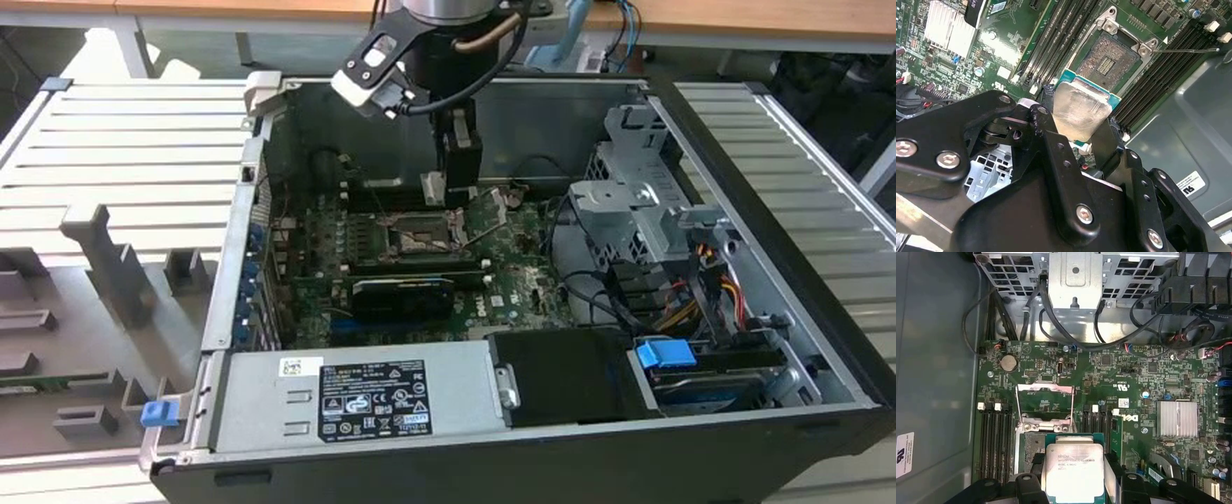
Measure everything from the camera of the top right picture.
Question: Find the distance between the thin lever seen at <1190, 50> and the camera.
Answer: 218 mm.

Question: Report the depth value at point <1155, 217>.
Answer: 76 mm.

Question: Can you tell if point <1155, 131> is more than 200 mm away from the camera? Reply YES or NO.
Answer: YES.

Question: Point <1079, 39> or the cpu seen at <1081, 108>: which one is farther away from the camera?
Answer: Point <1079, 39>.

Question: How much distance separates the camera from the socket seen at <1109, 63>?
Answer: 229 mm.

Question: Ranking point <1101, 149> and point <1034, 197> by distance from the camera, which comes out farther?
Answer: Point <1101, 149>.

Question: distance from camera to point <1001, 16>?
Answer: 207 mm.

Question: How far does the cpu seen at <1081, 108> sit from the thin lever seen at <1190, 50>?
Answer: 158 mm.

